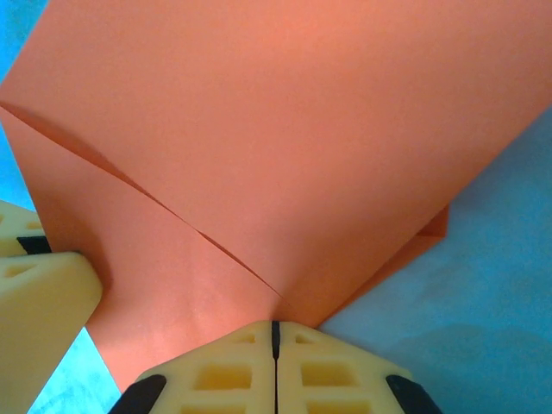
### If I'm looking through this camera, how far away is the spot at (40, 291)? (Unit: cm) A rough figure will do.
That's 8 centimetres.

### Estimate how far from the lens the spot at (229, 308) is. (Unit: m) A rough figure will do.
Roughly 0.10 metres from the viewpoint.

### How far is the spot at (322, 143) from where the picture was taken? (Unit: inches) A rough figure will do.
3 inches or so.

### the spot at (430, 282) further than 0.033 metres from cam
yes

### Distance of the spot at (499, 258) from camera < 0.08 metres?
yes

